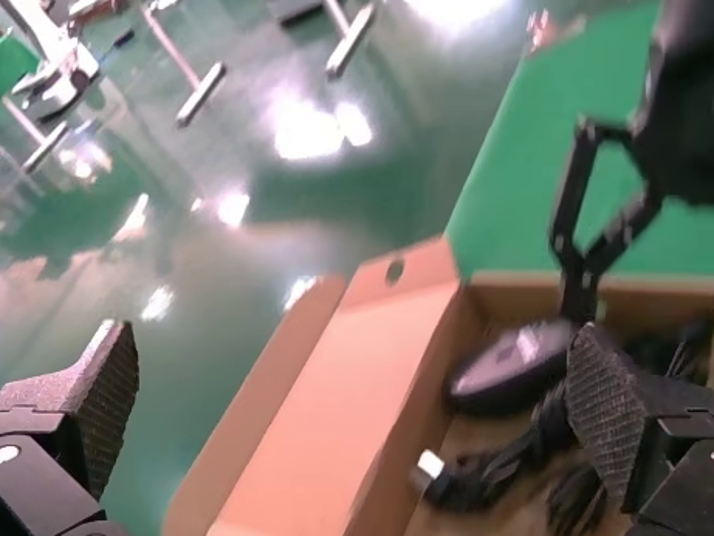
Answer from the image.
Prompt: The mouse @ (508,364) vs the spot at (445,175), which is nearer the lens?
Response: the mouse @ (508,364)

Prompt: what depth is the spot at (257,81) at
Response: ~3.39 metres

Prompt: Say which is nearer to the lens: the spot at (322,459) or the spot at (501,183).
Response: the spot at (322,459)

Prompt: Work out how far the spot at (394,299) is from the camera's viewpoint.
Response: ~0.60 metres

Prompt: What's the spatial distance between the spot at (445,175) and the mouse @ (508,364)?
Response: ~1.66 metres

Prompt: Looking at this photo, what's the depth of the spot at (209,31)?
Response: ~4.45 metres

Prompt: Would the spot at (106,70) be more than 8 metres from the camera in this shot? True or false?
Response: false

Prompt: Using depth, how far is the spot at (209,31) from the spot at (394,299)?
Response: ~4.28 metres

